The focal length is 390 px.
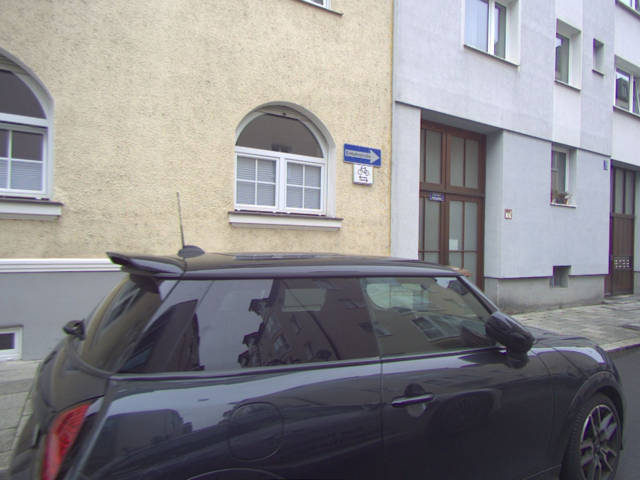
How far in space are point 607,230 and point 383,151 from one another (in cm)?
894

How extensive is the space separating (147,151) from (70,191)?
3.26ft

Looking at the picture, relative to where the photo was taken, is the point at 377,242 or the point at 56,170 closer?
the point at 56,170

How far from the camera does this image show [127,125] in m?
4.73

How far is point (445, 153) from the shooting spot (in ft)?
26.9

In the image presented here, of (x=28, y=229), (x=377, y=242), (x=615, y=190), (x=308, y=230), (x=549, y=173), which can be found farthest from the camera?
(x=615, y=190)

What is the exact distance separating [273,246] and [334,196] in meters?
1.34

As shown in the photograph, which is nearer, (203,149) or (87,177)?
(87,177)

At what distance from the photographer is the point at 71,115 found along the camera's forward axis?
4.46 metres

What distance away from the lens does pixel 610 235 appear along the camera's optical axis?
1195 cm

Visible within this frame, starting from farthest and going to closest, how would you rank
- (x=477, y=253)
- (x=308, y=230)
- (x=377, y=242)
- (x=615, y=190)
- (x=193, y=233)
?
(x=615, y=190) > (x=477, y=253) > (x=377, y=242) > (x=308, y=230) > (x=193, y=233)

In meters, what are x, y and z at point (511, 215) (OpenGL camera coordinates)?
(4.15, 0.52, -8.72)

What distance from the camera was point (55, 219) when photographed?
4345mm

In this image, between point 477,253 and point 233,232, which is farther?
point 477,253

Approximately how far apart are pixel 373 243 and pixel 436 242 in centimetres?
207

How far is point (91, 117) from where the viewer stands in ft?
14.9

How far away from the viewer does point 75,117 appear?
4.47 m

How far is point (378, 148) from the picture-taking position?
6800mm

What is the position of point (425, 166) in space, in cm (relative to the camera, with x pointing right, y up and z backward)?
(211, 141, -797)

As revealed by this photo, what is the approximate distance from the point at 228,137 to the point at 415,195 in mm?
3510

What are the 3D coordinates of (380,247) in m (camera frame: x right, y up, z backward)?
(1.04, -0.13, -6.88)

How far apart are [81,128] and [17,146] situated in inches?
229

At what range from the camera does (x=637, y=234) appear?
12457 millimetres
